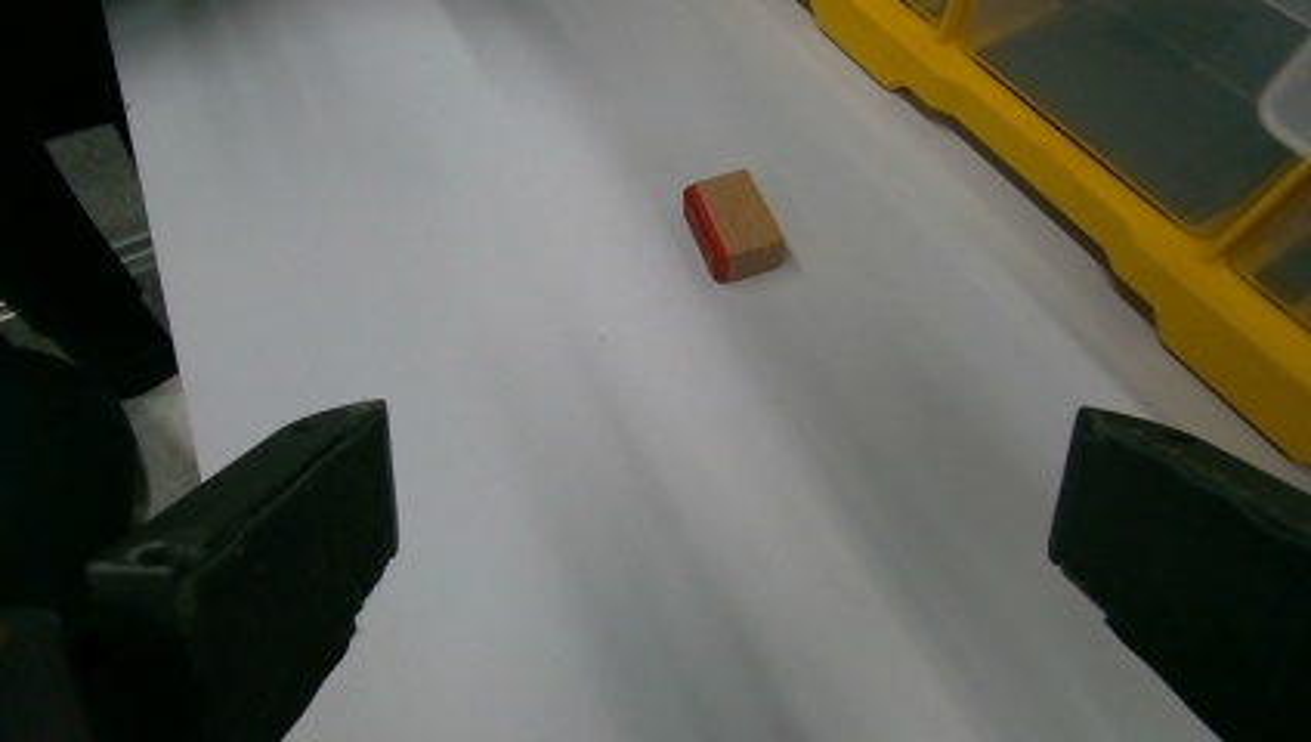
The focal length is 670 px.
Q: Is the small wooden block at [725, 208] more than 2 inches wide, edge to edge? Answer yes or no.
A: no
Q: Looking at this photo, what's the depth of the small wooden block at [725, 208]? I need it in inches. Just the number.
A: 9.2
Q: Quick question, how long is the small wooden block at [725, 208]? I need it in inches. Just the number.
A: 1.4
